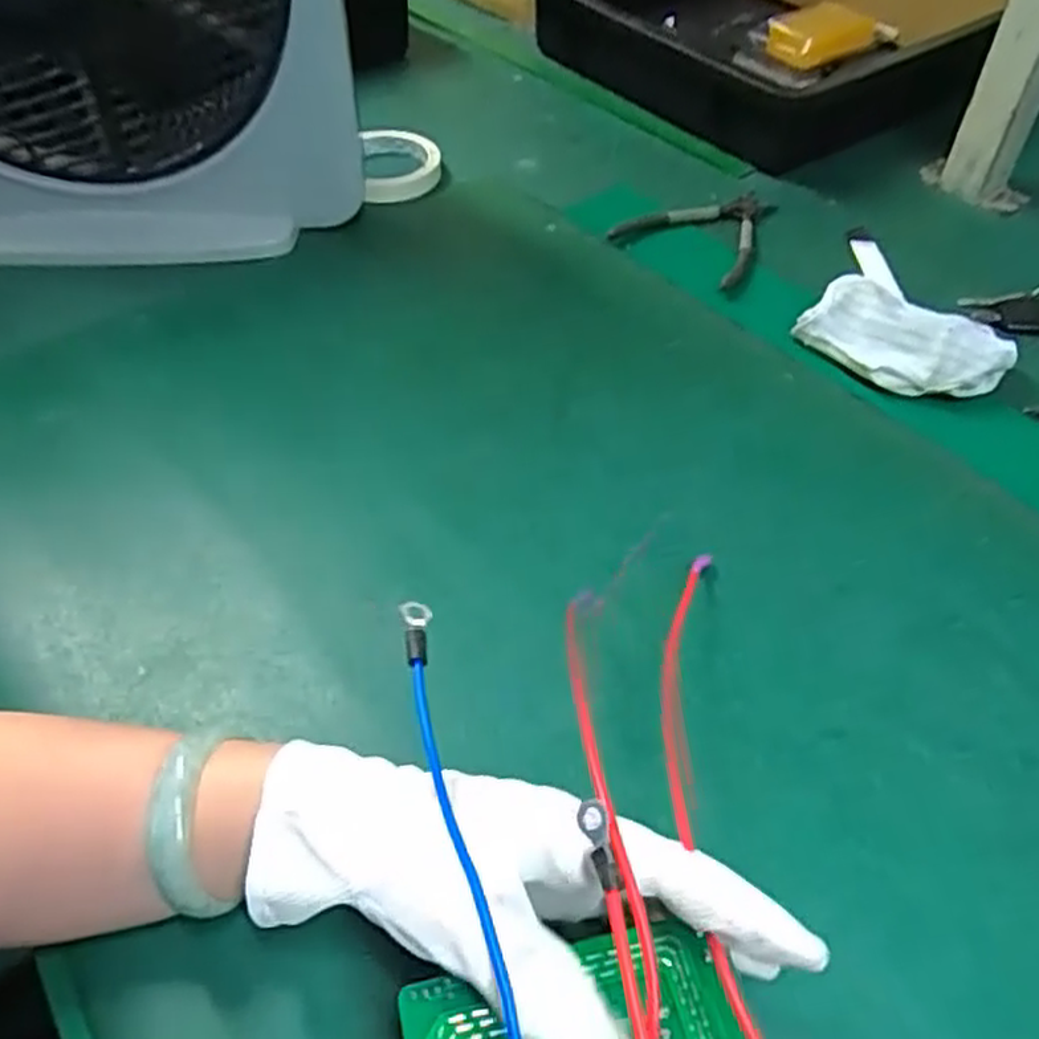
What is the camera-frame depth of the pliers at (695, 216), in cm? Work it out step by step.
Edges: (613, 227), (742, 285)
Real size across the view: about 11.1 cm
Size in pixels = sqrt((742 - 613)^2 + (285 - 227)^2) = 141 px
Focal length: about 880 px
Depth = focal length * real size / size in pixels = 880 * 11.1 / 141 = 69.3 cm
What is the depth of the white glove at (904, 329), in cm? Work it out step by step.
Edges: (807, 309), (998, 386)
Real size across the view: about 13.5 cm
Size in pixels = sqrt((998 - 807)^2 + (386 - 309)^2) = 206 px
Depth = focal length * real size / size in pixels = 880 * 13.5 / 206 = 57.7 cm
